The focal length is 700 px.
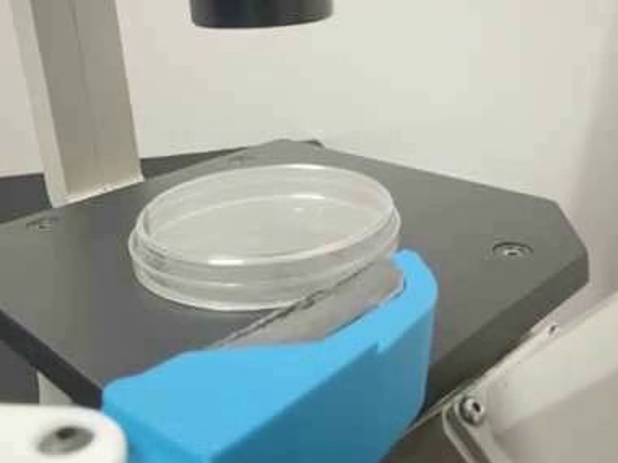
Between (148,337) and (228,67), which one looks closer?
(148,337)

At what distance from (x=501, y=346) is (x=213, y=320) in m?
0.08

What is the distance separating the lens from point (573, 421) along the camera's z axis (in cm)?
15.2

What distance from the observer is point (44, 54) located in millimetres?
303

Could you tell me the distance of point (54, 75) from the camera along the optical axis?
0.31 m

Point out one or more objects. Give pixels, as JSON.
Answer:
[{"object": "dish", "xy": [264, 236]}]

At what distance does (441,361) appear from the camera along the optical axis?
17.5 centimetres

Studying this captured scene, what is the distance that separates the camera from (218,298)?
0.689 feet

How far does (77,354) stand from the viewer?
0.624 feet

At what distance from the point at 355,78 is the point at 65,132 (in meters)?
0.65

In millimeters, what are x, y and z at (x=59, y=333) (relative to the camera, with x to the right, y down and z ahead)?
(-69, 28, 201)

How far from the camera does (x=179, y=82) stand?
94.9 cm

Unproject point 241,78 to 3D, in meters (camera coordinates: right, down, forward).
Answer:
(-0.092, -0.208, 0.949)

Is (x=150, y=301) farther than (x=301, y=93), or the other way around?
(x=301, y=93)

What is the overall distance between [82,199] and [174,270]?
0.11m

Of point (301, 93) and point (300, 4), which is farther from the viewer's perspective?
point (301, 93)

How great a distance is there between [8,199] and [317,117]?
1.330 ft

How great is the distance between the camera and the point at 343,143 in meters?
0.97
